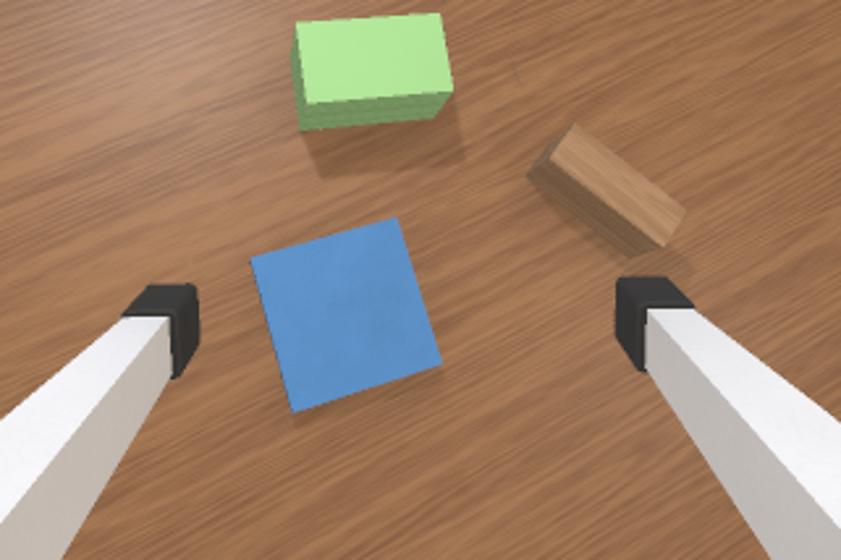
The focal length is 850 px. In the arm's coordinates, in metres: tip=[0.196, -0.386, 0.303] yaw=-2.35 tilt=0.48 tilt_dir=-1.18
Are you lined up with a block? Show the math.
Block: pixel (370, 71)
Spot straight below the gripper: (301, 357)
Error right in the image ~ 0.028 m
Error up in the image ~ 0.129 m
Image right, in the arm's axes = (cos(yaw), sin(yaw)) = (cos(-2.35), sin(-2.35)) = (-0.703, -0.711)
Image up, in the arm's axes = (-sin(yaw), cos(yaw)) = (0.711, -0.703)
Move = error right * image right + error up * image up = 0.028 * (-0.703, -0.711) + 0.129 * (0.711, -0.703) = (0.072, -0.111) m
Goal = tip + move = (0.196, -0.386) + (0.072, -0.111) = (0.268, -0.497) m
Length of the move = sqrt(0.072**2 + (-0.111)**2) = 0.132 m
Lined up (within 0.02 m)? 0.132 >= 0.02, so no
